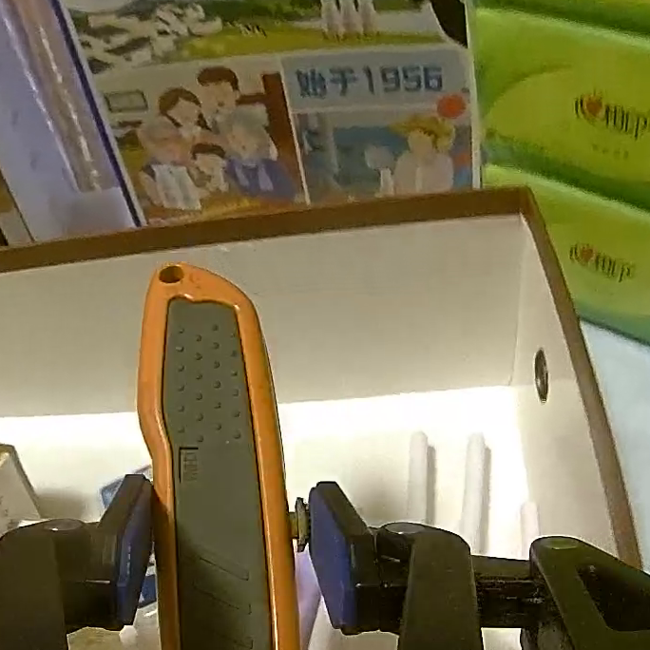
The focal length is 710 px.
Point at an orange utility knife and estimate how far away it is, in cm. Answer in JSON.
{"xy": [230, 635], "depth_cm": 12.1}
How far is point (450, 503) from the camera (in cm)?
29.0
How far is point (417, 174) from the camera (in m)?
0.376
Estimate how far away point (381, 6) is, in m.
0.310
